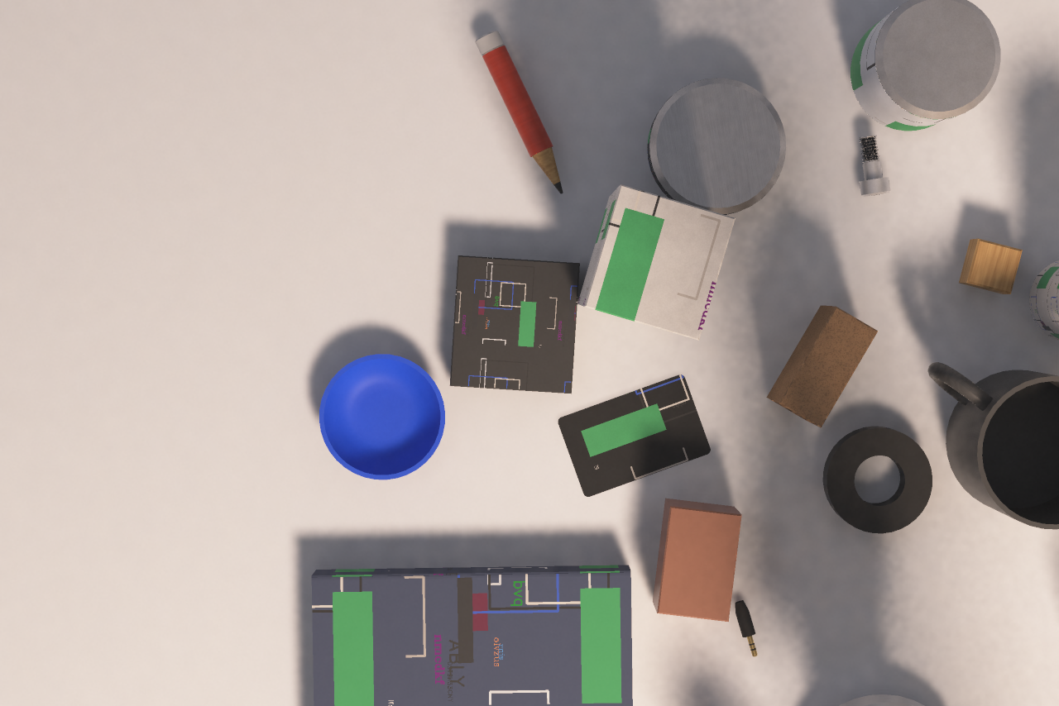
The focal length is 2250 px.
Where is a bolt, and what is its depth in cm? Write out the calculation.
Location: (872, 169)
Edges: (867, 135), (876, 194)
Size in the image = √((876 − 867)² + (194 − 135)²) = 60 px
Real size ≈ 3.8 cm
Distance = focal length × real size ÷ size in the image = 2250 × 3.8 ÷ 60 = 142.5 cm
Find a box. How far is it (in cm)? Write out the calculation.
Location: (656, 261)
Edges: (638, 321), (674, 200)
Size in the image = √((674 − 638)² + (321 − 200)²) = 126 px
Real size ≈ 7.0 cm
Distance = focal length × real size ÷ size in the image = 2250 × 7.0 ÷ 126 = 125.0 cm
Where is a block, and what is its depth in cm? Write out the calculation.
Location: (697, 560)
Edges: (689, 617), (703, 503)
Size in the image = √((703 − 689)² + (617 − 503)²) = 115 px
Real size ≈ 7.1 cm
Distance = focal length × real size ÷ size in the image = 2250 × 7.1 ÷ 115 = 138.9 cm
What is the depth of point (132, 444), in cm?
143.4
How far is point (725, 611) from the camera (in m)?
1.39
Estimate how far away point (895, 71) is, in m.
1.32
